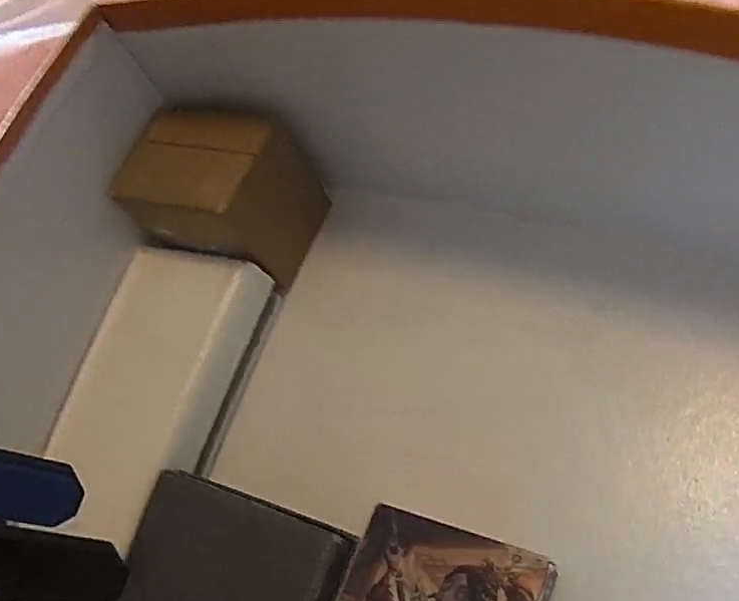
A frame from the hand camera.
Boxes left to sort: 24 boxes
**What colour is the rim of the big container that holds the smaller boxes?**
Orange

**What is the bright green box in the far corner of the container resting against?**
That box is brown, not green; it rests against the container's walls.

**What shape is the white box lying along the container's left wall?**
It is a long rectangular box.

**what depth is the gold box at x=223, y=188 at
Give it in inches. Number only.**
10.3

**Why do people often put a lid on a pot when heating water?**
A lid keeps the heat in, so the water boils faster.

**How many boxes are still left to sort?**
There are 24 boxes left to sort.

